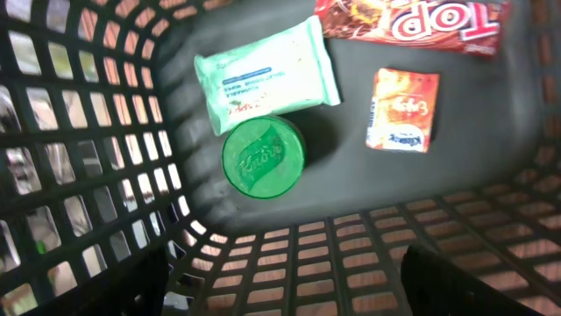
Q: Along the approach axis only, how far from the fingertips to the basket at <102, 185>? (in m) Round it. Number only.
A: 0.11
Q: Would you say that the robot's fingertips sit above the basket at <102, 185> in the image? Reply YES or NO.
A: NO.
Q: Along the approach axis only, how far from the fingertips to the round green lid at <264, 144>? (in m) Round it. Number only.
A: 0.13
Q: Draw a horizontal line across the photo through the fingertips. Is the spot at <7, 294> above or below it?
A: Below.
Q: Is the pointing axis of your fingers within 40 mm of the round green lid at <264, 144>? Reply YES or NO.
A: YES.
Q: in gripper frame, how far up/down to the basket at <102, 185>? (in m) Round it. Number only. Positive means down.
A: 0.04
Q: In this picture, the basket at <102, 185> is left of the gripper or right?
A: left
